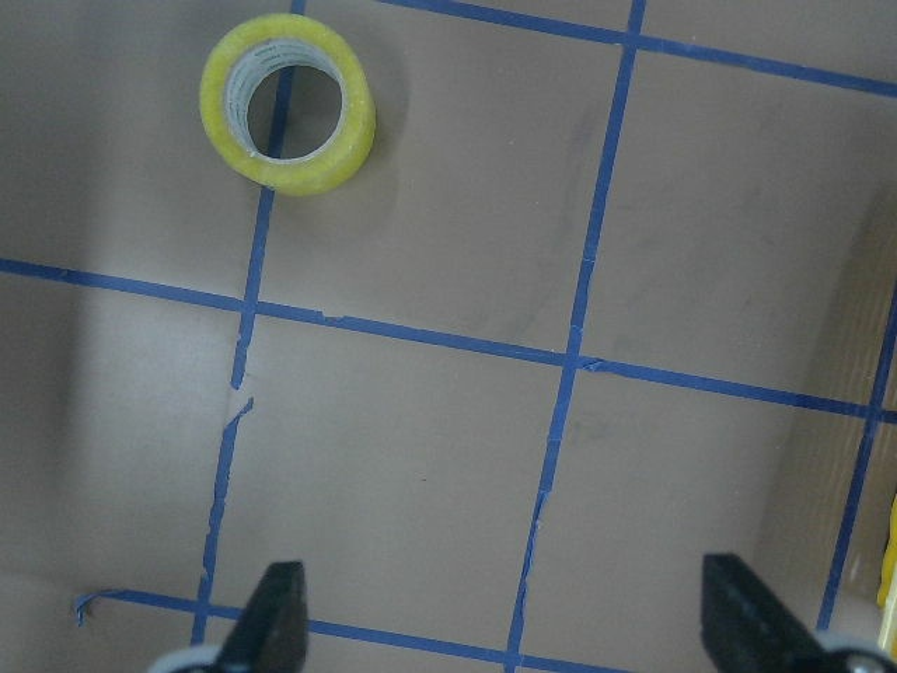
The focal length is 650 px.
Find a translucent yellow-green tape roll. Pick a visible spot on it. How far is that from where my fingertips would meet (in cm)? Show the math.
Where the fingertips would meet: at (499, 573), depth ≈ 16.0 cm
Translucent yellow-green tape roll: at (262, 45), depth ≈ 42.5 cm
Forward = object depth − fingertip depth = 42.5 − 16.0 = 26.5 cm
Right of the fingertips ≈ -13.5 cm
Down from the fingertips ≈ -24.9 cm
Straight-line distance = √(forward² + right² + down²) = √(26.5² + (-13.5)² + (-24.9)²) = 38.8 cm
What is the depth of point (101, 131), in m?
0.47
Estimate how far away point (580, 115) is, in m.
0.47
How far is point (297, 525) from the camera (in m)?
0.50
